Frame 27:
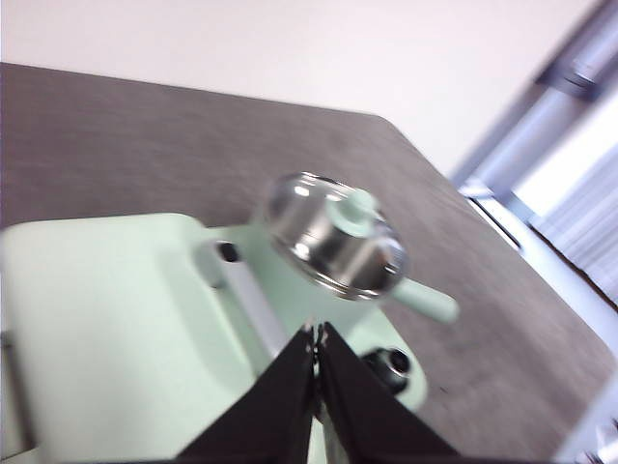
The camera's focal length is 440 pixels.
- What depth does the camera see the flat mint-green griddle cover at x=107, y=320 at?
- The range from the camera to the flat mint-green griddle cover at x=107, y=320 is 309 mm.
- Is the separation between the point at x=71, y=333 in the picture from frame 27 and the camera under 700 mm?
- Yep.
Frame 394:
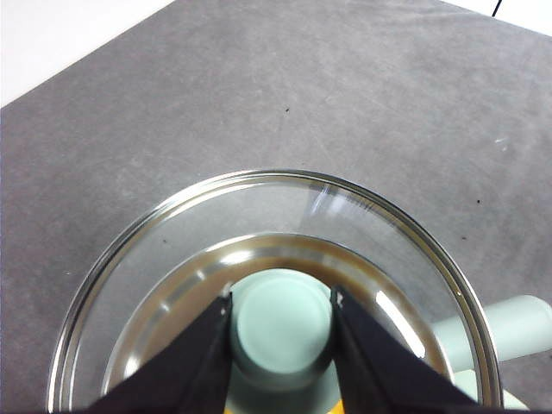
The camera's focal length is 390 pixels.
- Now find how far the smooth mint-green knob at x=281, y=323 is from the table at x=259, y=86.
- Straight-line distance, the table at x=259, y=86 to the smooth mint-green knob at x=281, y=323: 453 mm.
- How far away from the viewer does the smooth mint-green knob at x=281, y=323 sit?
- The estimated depth of the smooth mint-green knob at x=281, y=323 from the camera is 104 mm.
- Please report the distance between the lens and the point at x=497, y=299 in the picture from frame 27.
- The point at x=497, y=299 in the picture from frame 27 has a depth from the camera of 776 mm.
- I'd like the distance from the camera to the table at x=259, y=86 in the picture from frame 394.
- The distance between the lens and the table at x=259, y=86 in the picture from frame 394 is 515 mm.
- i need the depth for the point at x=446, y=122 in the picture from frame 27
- Looking through the camera, the point at x=446, y=122 in the picture from frame 27 is about 1394 mm away.
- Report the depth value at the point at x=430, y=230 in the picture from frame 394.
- Measured from the camera, the point at x=430, y=230 in the picture from frame 394 is 393 mm away.
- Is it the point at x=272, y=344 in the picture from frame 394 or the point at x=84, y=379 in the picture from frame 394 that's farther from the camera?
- Comparing the point at x=272, y=344 in the picture from frame 394 with the point at x=84, y=379 in the picture from frame 394, the object at greater depth is the point at x=84, y=379 in the picture from frame 394.
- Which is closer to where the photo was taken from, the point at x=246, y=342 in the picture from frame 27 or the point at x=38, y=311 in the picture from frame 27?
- Comparing how far the point at x=246, y=342 in the picture from frame 27 and the point at x=38, y=311 in the picture from frame 27 are from the camera, the nearer is the point at x=38, y=311 in the picture from frame 27.
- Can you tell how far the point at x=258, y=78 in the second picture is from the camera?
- The camera sees the point at x=258, y=78 in the second picture at a depth of 524 mm.
